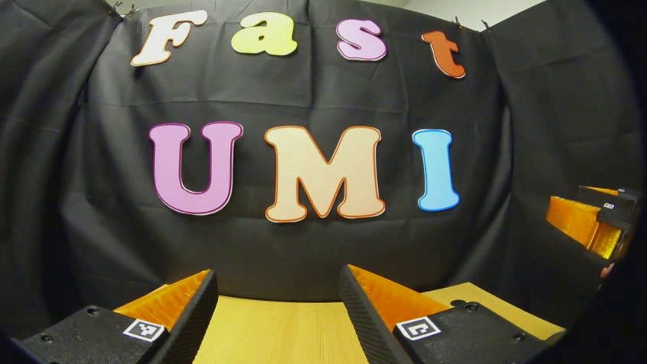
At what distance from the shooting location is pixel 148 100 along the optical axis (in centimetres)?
56.9

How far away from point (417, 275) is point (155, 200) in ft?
2.88

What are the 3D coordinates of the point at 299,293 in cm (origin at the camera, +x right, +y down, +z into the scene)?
(-6.1, 39.6, 68.4)

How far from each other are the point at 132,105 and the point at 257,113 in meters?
0.42

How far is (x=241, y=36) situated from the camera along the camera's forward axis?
660mm

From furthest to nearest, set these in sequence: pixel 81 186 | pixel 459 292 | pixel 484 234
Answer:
pixel 484 234
pixel 459 292
pixel 81 186

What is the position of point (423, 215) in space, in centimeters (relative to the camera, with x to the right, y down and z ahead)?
(32.5, 12.4, 73.8)

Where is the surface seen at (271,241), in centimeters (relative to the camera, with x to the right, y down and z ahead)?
(-14.1, 19.1, 65.7)

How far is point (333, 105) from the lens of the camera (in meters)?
0.69

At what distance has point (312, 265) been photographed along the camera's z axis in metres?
0.68

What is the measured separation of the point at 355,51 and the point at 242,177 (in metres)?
0.61

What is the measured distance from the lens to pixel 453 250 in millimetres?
769

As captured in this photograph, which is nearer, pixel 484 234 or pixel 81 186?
pixel 81 186

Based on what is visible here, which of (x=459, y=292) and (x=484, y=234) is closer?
(x=459, y=292)

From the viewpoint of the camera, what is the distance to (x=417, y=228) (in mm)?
732

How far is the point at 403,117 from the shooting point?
0.73 metres

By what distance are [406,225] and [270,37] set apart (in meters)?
0.83

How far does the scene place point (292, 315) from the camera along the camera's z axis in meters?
0.59

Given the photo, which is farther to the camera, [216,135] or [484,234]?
[484,234]

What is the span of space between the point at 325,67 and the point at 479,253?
0.95m

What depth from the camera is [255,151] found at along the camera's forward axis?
641 mm

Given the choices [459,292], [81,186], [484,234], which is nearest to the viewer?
[81,186]

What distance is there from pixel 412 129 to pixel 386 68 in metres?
0.26
